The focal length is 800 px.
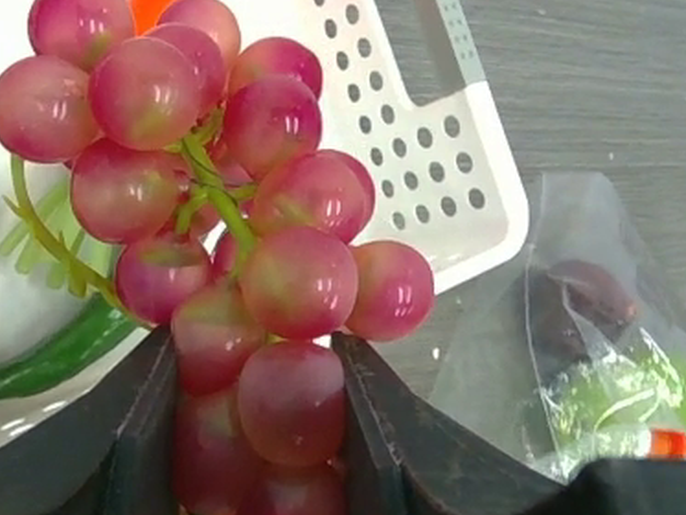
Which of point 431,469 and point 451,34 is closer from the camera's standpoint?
point 431,469

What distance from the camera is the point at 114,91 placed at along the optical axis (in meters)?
0.128

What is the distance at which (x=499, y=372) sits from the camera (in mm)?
408

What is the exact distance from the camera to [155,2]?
29.5cm

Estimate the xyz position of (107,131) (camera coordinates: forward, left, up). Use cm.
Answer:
(13.2, 4.0, 2.1)

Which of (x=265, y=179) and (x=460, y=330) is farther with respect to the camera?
(x=460, y=330)

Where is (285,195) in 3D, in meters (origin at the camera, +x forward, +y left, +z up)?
(0.136, 0.010, 0.011)

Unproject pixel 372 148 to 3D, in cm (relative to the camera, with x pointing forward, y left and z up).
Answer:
(34.8, -1.2, 4.8)

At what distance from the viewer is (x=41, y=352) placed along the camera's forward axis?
0.262 metres

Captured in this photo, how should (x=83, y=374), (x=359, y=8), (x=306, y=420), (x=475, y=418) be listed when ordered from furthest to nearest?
1. (x=475, y=418)
2. (x=359, y=8)
3. (x=83, y=374)
4. (x=306, y=420)

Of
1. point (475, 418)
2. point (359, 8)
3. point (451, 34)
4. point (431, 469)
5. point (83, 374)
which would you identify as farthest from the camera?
point (475, 418)

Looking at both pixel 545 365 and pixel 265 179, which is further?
pixel 545 365

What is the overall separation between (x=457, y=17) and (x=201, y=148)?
0.186 metres

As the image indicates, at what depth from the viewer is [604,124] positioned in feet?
1.548

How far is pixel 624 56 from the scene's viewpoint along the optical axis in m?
0.490

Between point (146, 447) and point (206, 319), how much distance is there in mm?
34

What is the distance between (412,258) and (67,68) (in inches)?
2.72

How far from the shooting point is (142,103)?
12.8 centimetres

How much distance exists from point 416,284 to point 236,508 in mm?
48

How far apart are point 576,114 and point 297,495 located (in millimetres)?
385

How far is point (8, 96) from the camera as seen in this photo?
13.0cm

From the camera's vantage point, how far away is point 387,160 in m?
0.343
